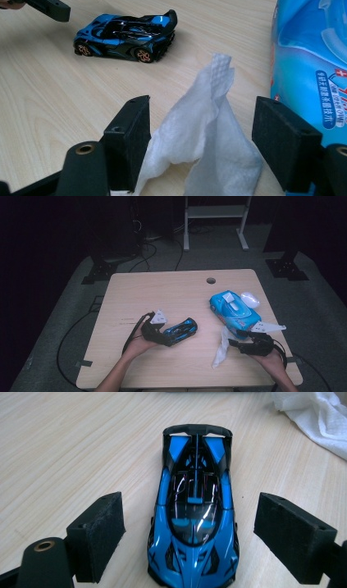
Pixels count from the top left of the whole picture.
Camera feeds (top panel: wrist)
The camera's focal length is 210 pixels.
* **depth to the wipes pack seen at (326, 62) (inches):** 4.9
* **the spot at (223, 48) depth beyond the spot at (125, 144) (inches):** 6.9
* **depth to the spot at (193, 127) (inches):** 4.7
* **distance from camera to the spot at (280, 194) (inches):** 5.4
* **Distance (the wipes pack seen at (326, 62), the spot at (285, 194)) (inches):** 3.6
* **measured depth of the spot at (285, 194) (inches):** 5.4
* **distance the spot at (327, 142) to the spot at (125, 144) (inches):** 3.9
